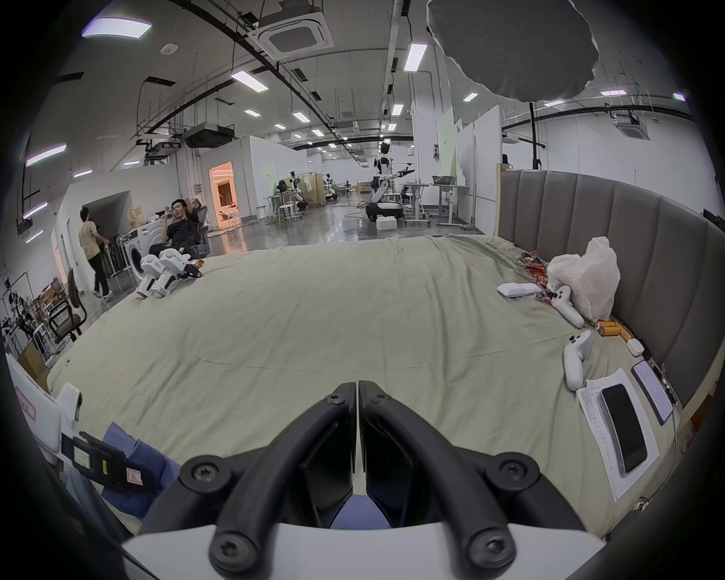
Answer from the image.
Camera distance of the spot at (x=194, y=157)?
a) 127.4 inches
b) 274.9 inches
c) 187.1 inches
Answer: c) 187.1 inches
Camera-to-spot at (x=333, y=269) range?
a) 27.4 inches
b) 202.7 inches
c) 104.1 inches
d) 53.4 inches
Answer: a) 27.4 inches
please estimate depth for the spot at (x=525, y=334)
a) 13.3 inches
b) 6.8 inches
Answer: a) 13.3 inches
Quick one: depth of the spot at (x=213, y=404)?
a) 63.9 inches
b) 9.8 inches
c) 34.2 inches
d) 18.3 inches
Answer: b) 9.8 inches
